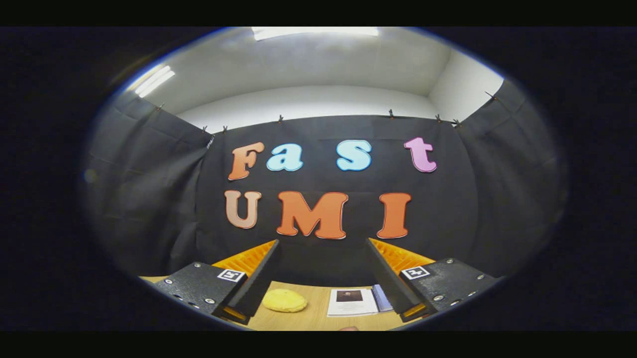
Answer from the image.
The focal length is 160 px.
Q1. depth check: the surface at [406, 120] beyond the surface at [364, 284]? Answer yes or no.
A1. yes

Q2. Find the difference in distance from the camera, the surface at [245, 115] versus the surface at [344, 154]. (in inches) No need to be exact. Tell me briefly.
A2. About 37 inches.

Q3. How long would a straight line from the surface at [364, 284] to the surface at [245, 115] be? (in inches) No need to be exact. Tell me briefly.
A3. Straight line: 92 inches.

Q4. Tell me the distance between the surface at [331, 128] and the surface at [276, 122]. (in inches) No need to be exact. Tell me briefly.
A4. Approximately 15 inches.

